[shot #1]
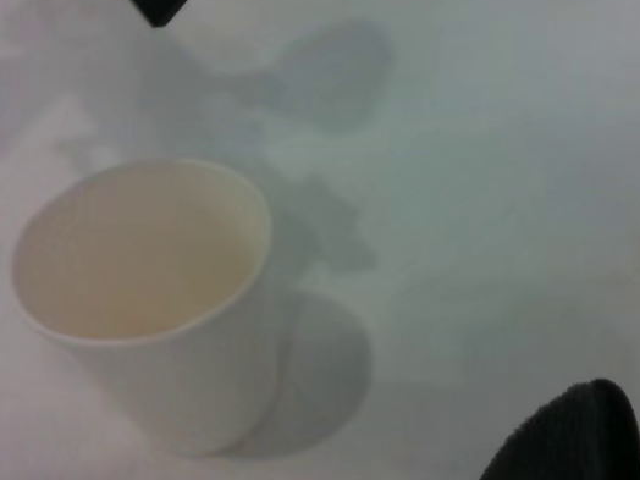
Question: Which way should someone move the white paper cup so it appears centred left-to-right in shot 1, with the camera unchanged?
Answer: Right.

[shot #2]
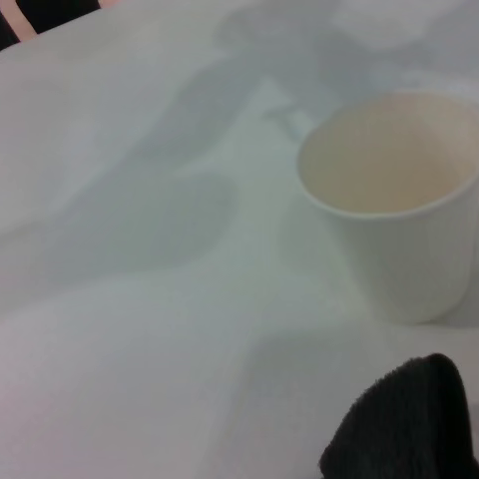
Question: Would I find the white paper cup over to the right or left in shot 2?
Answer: Right.

